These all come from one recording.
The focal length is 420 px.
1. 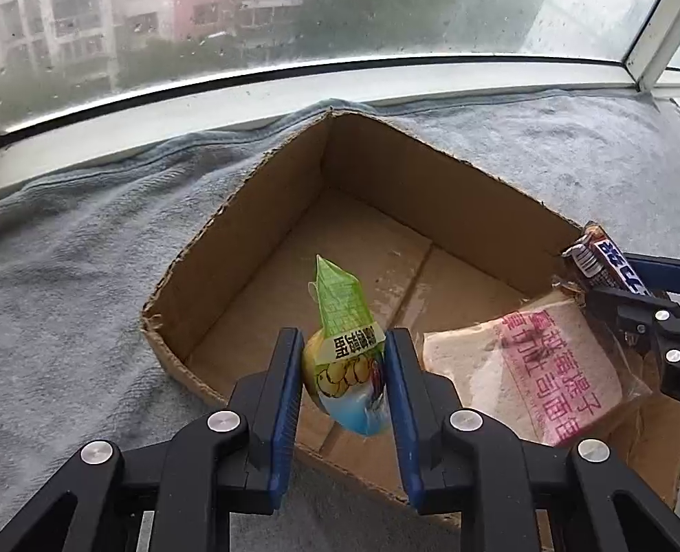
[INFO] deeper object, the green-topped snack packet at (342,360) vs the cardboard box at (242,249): The cardboard box.
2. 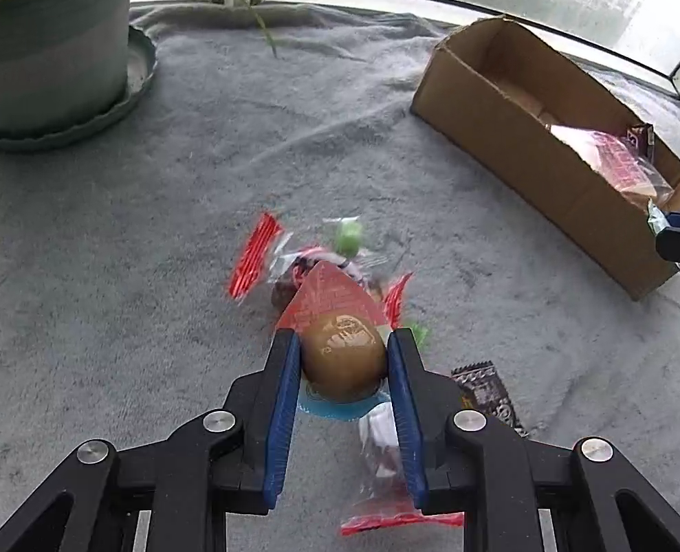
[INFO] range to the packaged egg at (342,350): 11 cm.
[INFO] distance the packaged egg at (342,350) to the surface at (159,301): 12 cm.
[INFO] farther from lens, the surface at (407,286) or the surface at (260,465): The surface at (407,286).
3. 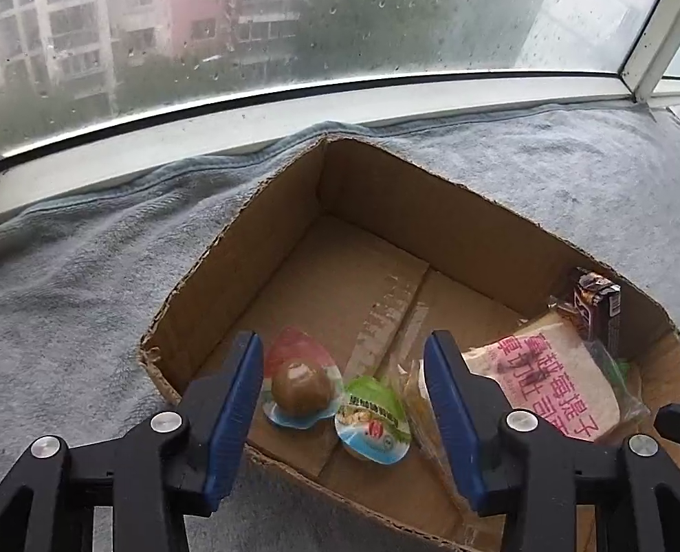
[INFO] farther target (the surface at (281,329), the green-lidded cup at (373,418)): The surface at (281,329).
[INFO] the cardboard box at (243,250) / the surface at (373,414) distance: 10 cm.
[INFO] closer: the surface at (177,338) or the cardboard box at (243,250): The surface at (177,338).
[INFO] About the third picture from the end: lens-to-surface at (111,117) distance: 25 cm.
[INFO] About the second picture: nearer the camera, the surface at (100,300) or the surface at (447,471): The surface at (447,471).
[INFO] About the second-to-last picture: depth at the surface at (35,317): 17 cm.
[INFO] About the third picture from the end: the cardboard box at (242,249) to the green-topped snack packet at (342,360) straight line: 11 cm.
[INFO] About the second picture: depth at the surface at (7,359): 15 cm.
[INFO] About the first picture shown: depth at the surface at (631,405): 18 cm.
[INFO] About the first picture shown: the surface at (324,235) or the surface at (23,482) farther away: The surface at (324,235).
